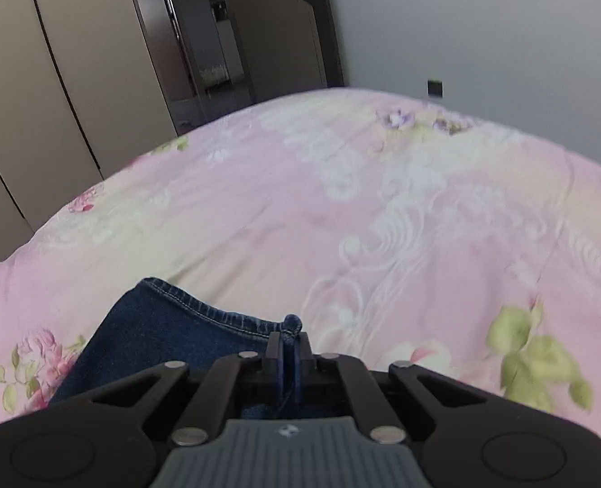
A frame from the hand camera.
Prompt: Distance of point (x=203, y=295) from the lens, in mm? Digits only.
Response: 262

Prompt: Of the two, point (x=504, y=137) and point (x=514, y=105), which one is farther back?
Response: point (x=514, y=105)

Prompt: Let me know the depth of point (x=19, y=404). Answer in mm. Digits only.
Response: 189

Prompt: Work out which of point (x=364, y=224) and point (x=51, y=107) is closer to the camera.
Response: point (x=364, y=224)

Prompt: Distance from point (x=364, y=224) to point (x=203, y=295), in mm? Digits only.
Response: 155

Prompt: Distance of point (x=323, y=273) from the lens, in mm? Digits only.
Response: 274

